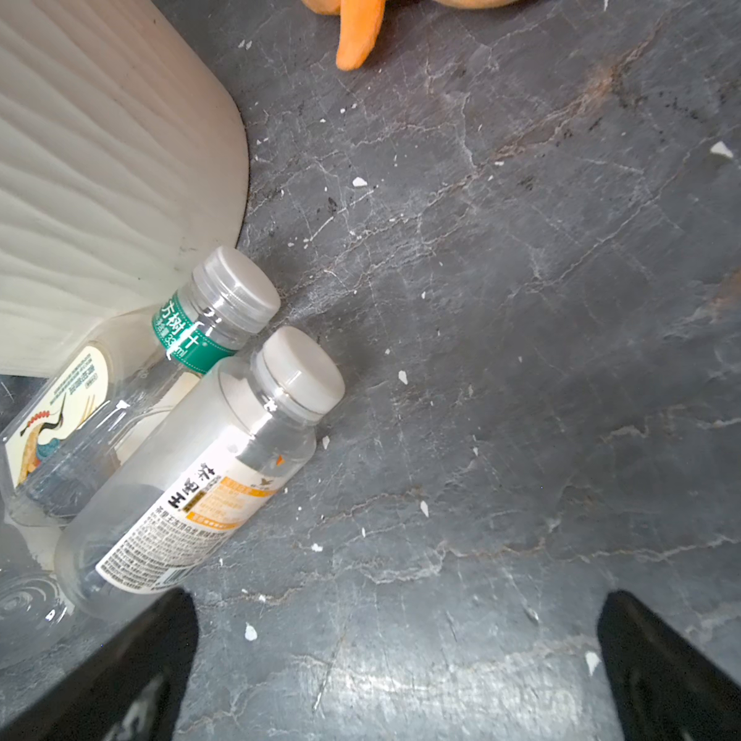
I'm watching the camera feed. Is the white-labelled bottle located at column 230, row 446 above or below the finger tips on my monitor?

Above.

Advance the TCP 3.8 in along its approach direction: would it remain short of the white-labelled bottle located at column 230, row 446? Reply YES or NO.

NO.

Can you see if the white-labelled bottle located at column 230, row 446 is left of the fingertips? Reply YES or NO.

YES.

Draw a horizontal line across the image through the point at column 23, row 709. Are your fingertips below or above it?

Above.

